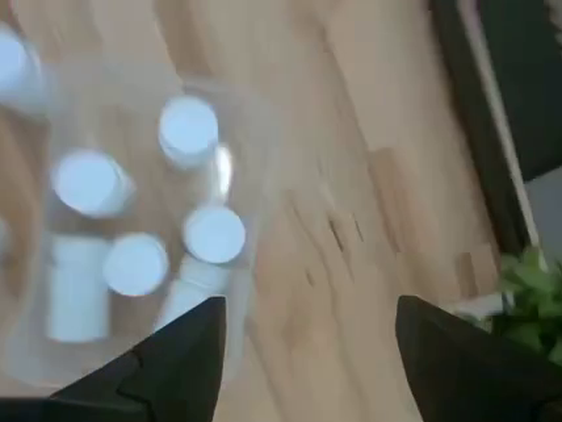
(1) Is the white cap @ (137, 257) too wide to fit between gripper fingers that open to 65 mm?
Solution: no
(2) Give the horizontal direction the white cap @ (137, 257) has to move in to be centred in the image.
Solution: right
